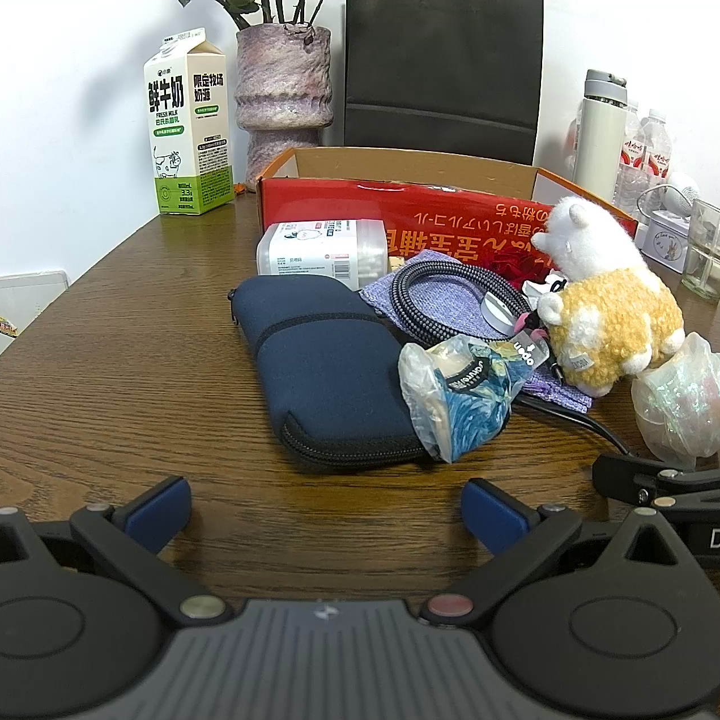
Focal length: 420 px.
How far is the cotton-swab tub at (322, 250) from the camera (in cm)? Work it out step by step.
True size ≈ 8.2 cm
Edge pixels: (256, 254), (387, 254)
Size in the image = 387 - 256 = 131 px
Distance = focal length * true size / size in the image = 420 * 8.2 / 131 = 26.3 cm
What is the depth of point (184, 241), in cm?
38.8
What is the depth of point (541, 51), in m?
0.36
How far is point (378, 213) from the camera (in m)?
0.29
